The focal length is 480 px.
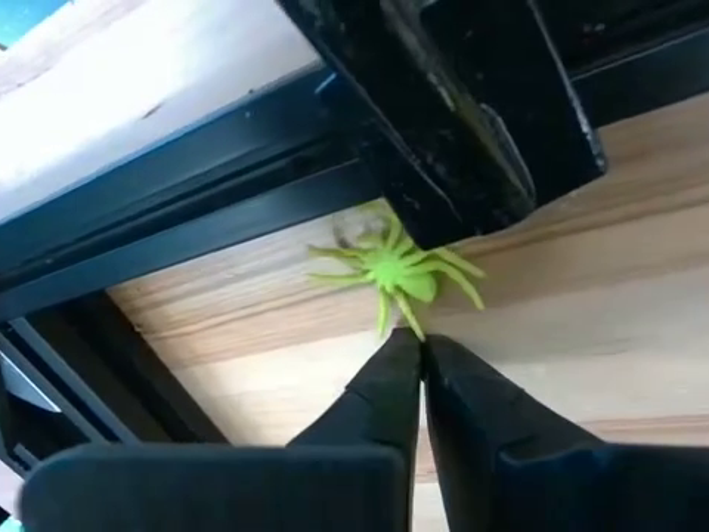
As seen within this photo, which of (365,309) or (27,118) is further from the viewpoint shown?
(365,309)

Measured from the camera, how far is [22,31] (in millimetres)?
89

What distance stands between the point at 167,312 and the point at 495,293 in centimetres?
8.2

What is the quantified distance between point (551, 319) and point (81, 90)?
0.289 ft

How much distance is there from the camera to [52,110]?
7.8 centimetres

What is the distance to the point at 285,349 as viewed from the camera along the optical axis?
11.8 centimetres

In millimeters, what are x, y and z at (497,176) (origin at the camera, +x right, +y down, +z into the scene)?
(15, -10, 51)

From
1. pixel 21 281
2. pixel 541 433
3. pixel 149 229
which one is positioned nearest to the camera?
pixel 541 433

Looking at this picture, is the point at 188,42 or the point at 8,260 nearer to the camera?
the point at 188,42

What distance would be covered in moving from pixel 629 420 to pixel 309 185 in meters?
0.084

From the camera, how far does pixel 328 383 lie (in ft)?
0.394

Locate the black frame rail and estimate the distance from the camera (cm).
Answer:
(173, 222), 7.8 cm

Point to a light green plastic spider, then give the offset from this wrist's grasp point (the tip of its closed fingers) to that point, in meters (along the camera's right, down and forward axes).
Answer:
(399, 277), offset (-0.008, -0.018, -0.016)

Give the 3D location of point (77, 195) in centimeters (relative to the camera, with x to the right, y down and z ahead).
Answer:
(-4.5, -1.2, 8.1)

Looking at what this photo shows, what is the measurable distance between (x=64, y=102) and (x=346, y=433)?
6.6 centimetres

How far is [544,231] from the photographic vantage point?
8.0 cm

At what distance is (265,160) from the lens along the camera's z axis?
0.067 meters

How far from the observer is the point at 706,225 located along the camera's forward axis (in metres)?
0.071

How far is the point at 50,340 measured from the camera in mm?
119
